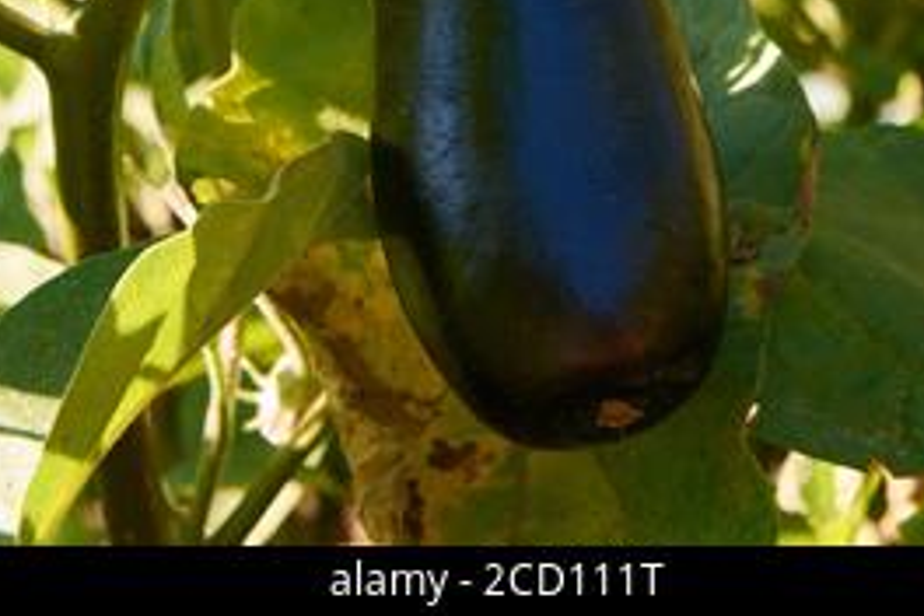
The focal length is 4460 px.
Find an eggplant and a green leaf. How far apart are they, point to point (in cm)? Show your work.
Eggplant: at (523, 19), depth ≈ 91.7 cm
Green leaf: at (176, 320), depth ≈ 87.3 cm
Offset in the image plane ≈ 8.9 cm
Depth offset = 91.7 - 87.3 = 4.4 cm
Straight-line distance = √(offset in the image plane² + depth offset²) = √(8.9² + 4.4²) = 9.9 cm
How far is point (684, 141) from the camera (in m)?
0.926
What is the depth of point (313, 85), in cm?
103.1
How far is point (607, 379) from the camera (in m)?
0.923
